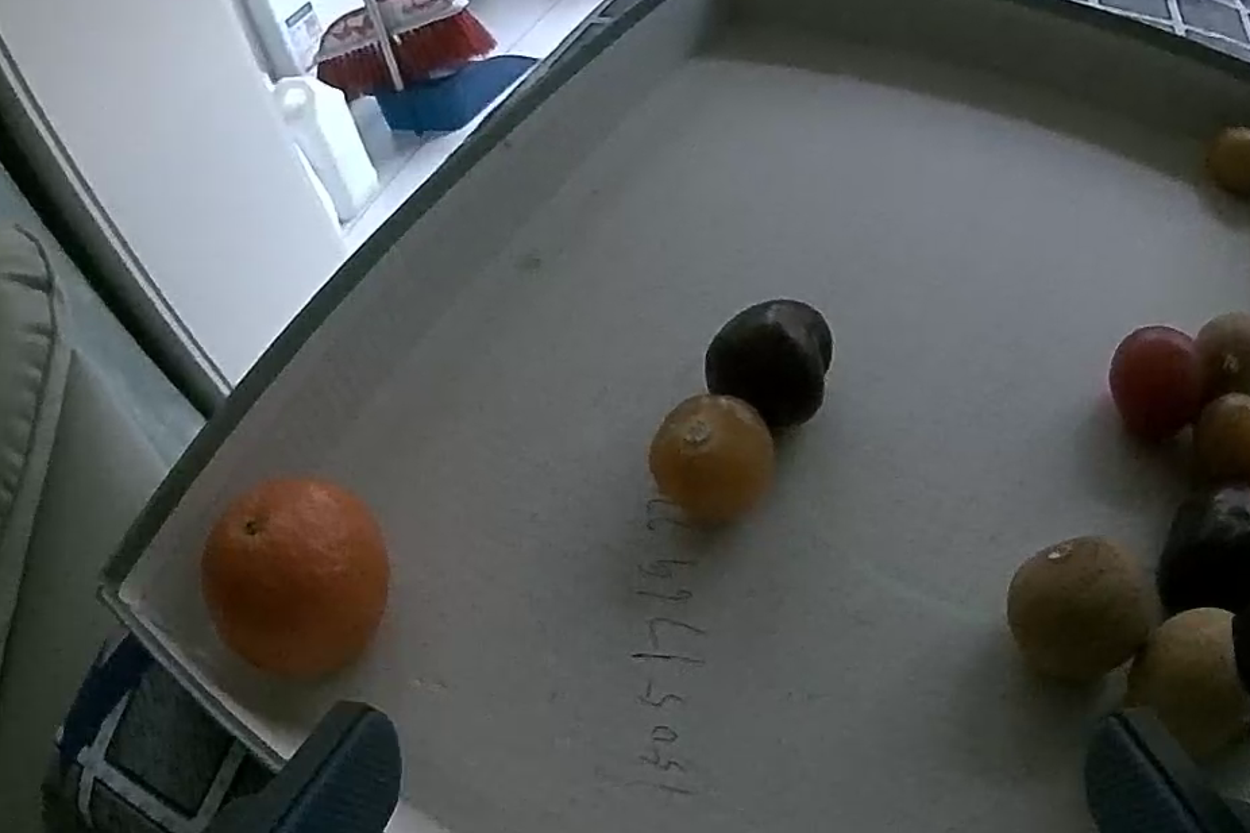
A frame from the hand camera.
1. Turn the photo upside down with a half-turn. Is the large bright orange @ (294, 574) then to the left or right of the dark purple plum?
Right.
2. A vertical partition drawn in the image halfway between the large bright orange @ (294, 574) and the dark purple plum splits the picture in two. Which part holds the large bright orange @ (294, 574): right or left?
Left.
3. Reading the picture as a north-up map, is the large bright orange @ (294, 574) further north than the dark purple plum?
No.
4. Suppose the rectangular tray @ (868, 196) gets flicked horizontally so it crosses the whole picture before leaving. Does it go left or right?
Left.
